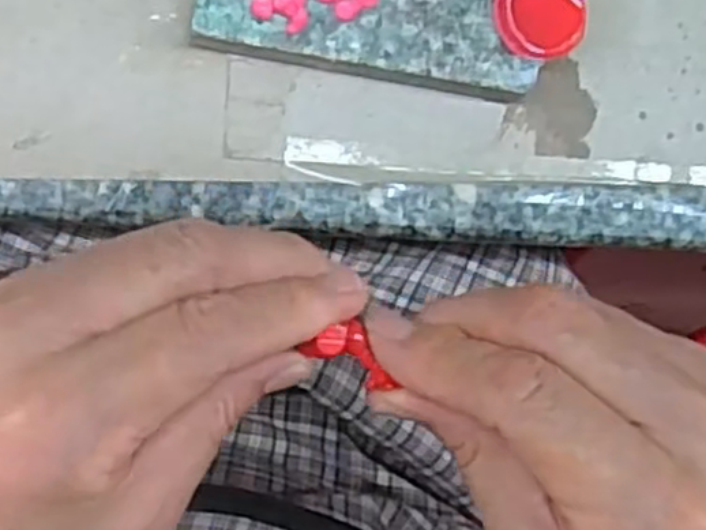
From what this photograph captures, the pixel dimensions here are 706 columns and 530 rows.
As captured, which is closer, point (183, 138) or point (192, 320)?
point (192, 320)

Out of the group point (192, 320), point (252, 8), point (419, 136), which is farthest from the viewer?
point (419, 136)

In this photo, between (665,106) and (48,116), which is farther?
(665,106)

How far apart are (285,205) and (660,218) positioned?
0.407 ft

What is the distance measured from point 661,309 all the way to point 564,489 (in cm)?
102.7

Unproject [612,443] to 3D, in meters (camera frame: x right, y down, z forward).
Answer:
(0.052, 0.036, 0.194)

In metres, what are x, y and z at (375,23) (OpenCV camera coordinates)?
(0.006, -0.070, 0.267)

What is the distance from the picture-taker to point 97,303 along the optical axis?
194mm

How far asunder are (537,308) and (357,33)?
0.337 ft

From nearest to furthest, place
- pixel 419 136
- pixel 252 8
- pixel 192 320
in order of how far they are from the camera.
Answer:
pixel 192 320
pixel 252 8
pixel 419 136

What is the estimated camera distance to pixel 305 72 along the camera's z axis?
28.3 centimetres

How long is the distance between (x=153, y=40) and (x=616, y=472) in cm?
17.5

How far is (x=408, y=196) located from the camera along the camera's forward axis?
11.52 inches

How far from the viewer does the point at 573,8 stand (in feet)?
0.90

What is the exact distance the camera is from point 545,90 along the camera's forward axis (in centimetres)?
30.0

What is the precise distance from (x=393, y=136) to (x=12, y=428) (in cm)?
15.4

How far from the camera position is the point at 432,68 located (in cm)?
27.2

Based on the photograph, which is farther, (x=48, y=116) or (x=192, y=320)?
(x=48, y=116)

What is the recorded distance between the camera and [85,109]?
268mm

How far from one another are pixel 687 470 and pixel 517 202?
123 millimetres

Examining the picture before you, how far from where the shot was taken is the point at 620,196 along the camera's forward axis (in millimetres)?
308

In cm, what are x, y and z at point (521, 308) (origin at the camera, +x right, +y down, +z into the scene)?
(3.7, 0.9, 21.2)

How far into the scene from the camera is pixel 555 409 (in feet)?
0.65
